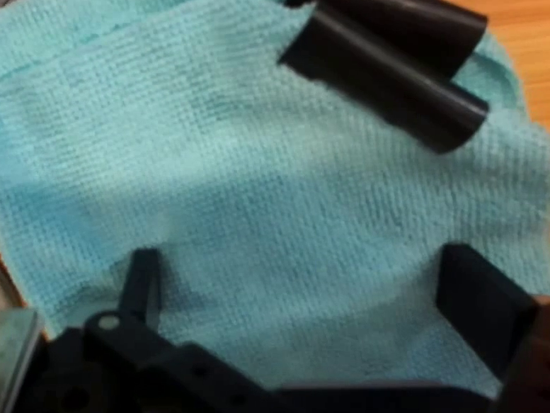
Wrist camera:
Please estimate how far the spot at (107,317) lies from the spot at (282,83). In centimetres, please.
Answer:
8.3 centimetres
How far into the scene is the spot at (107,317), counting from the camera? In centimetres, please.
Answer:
11.0 centimetres
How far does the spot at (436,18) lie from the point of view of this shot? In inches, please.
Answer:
5.8 inches
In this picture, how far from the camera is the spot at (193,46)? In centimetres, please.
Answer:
15.1 centimetres
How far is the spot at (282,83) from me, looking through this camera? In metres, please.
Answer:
0.153 metres
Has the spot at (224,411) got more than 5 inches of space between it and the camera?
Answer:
No
